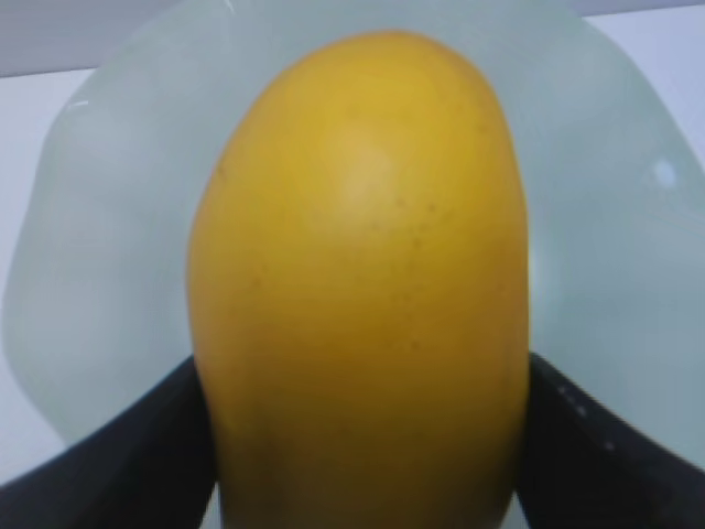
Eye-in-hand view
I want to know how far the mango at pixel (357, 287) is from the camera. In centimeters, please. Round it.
8
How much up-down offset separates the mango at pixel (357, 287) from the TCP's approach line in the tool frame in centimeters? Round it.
up 4
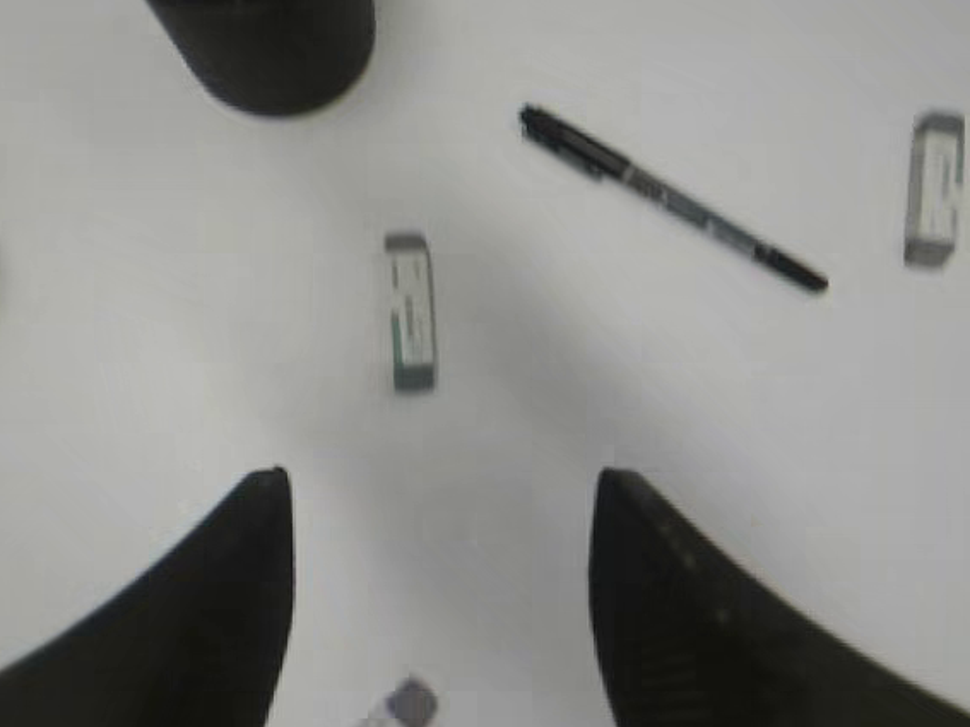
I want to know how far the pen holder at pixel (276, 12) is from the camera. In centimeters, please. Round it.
29
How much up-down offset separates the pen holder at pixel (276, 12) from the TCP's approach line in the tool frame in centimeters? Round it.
up 7
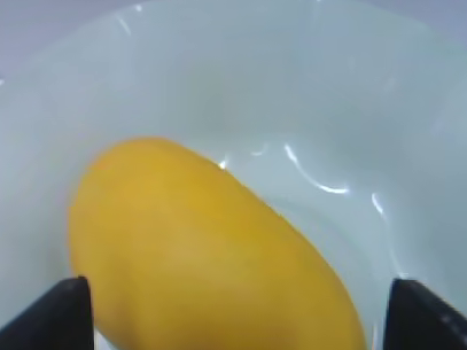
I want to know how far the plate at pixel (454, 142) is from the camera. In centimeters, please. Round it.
23
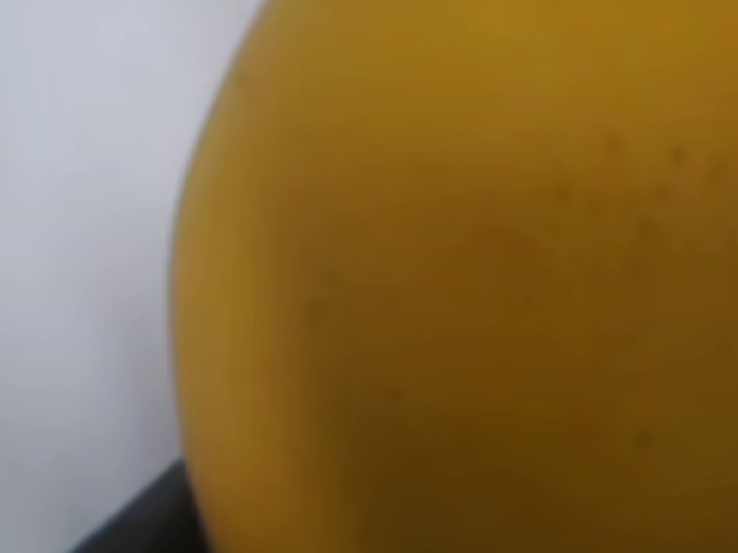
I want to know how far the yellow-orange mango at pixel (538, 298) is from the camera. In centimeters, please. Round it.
8
